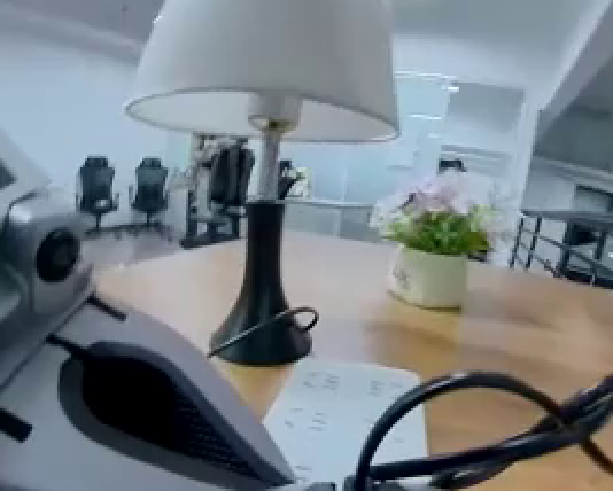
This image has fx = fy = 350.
1. please estimate depth for the spot at (175, 141)
Report lengths in m.
about 5.5 m
2. Okay, the spot at (437, 69) versus the spot at (276, 118): which one's closer to the camera?
the spot at (276, 118)
3. From the camera, how far is the spot at (407, 99) (m)?
about 3.8 m
4. Where along the depth axis is the spot at (311, 212), counting from the camera (m)?
about 3.7 m
